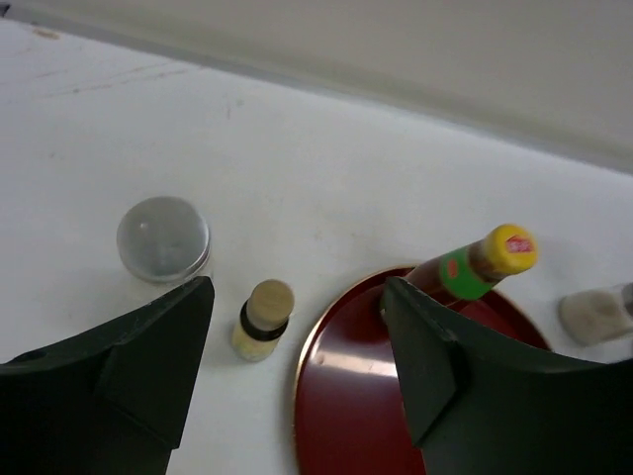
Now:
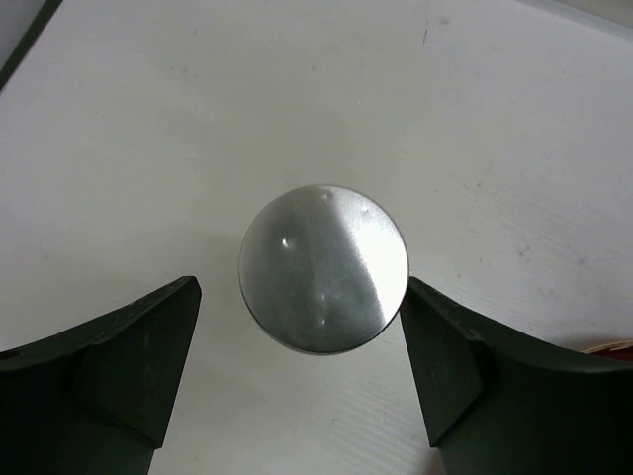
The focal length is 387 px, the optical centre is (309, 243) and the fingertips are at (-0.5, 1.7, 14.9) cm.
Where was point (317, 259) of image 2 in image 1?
[160, 231]
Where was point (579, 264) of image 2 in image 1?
[352, 237]
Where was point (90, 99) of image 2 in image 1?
out of view
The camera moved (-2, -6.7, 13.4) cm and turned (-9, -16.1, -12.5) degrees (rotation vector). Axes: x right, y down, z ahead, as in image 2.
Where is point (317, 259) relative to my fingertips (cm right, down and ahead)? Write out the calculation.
In image 1: (160, 231)
Lens distortion: small
Without the rotation = (160, 231) rotated by (9, 16.1, 12.5) degrees = (285, 153)
Shift in y = 153 - 259 = -106 px
Pixels from centre = 153 - 243 = -90 px
Depth = (focal length * move down - pixels from centre * move ahead) / shift = (387 * (-6.7) - (-90) * 13.4) / (-106) = (-2592.9 - (-1206)) / (-106) = -1386.9 / (-106) = 13.1 cm
Right of the camera = (x - centre x) * depth / focal length = (317 - 309) * 13.1 / 387 = 0.3 cm
Down from the camera = (y - centre y) * depth / focal length = (259 - 243) * 13.1 / 387 = 0.5 cm
Offset = (right, down, depth) - fingertips = (0.3, 0.5, 13.1) - (-0.5, 1.7, 14.9) = (0.8, -1.2, -1.8) cm
Between the fingers? no
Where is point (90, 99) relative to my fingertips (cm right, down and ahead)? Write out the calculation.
In image 1: out of view, so can't triangulate
Depth by eye: about 30.5 cm
Right of the camera: about -17.5 cm
Down from the camera: about -11.5 cm
Offset = (right, down, depth) - fingertips = (-17.5, -11.5, 30.5) - (-0.5, 1.7, 14.9) = (-17.0, -13.2, 15.6) cm
Between the fingers? no
